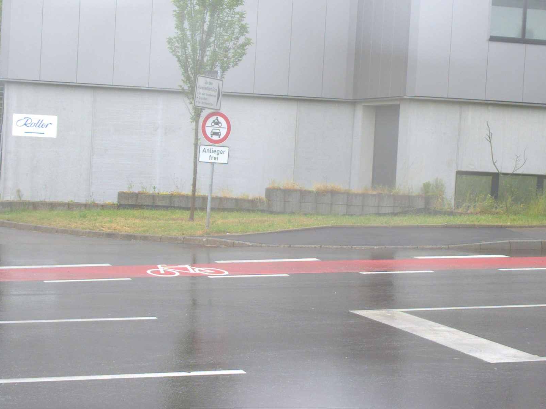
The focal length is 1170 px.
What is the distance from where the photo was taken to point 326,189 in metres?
28.5

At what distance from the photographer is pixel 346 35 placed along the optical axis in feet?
111

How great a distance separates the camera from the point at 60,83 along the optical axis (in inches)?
1272

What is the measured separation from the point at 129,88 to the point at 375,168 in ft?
24.1

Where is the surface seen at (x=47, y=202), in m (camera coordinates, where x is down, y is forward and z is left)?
(-0.06, 27.26, 5.26)

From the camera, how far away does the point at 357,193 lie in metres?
28.7

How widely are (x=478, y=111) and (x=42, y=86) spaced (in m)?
11.9

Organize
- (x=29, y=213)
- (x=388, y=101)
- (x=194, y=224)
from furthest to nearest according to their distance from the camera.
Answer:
1. (x=388, y=101)
2. (x=29, y=213)
3. (x=194, y=224)

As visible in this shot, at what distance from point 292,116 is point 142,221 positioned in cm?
1056

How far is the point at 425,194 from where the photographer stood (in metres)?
29.2

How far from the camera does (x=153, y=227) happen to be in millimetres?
21930

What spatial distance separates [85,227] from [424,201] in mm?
9911

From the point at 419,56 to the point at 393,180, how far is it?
480 centimetres

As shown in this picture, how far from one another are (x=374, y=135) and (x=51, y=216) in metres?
12.0

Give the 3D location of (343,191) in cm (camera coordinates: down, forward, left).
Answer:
(-33, 2864, -173)

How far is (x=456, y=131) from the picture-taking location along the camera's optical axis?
96.6 ft

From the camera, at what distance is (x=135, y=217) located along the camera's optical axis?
2506cm

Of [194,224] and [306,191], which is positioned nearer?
[194,224]

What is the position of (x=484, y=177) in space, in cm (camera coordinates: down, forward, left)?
(-79, 3393, -614)

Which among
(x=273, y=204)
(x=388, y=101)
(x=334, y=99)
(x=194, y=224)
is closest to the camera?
(x=194, y=224)

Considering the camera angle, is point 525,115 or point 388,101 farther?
point 388,101

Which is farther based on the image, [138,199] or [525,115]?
[525,115]

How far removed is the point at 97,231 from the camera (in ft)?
71.4
